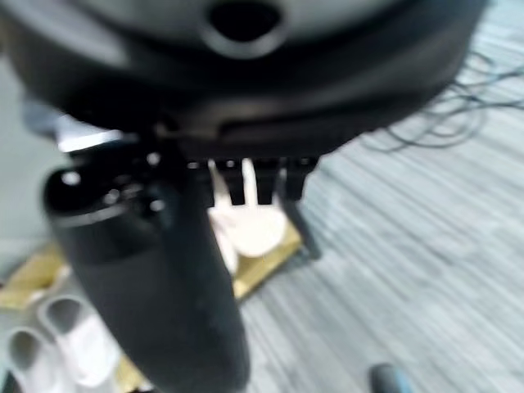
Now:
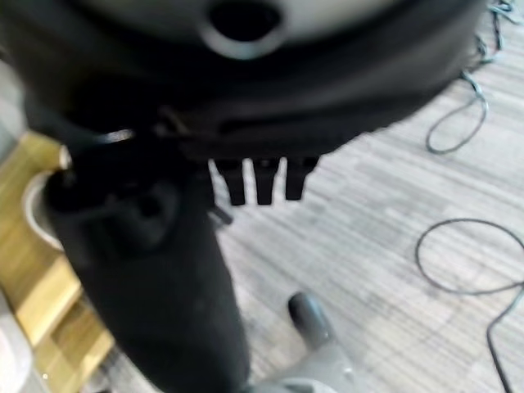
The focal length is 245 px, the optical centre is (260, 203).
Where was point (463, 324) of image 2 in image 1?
out of view
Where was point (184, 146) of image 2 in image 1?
on the gripper
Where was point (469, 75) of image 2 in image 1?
out of view
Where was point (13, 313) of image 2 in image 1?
hidden
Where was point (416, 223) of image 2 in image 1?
out of view
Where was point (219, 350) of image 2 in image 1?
on the gripper
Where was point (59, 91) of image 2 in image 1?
on the gripper
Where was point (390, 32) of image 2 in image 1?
on the gripper
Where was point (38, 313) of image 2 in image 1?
hidden
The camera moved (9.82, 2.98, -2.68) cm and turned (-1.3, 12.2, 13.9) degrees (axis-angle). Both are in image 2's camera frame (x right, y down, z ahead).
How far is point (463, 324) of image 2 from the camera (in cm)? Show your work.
In image 1: out of view, so can't triangulate
Depth ≈ 45.1 cm
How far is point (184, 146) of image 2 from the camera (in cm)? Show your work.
In image 1: it moves with the camera, so can't triangulate
Depth ≈ 6.7 cm
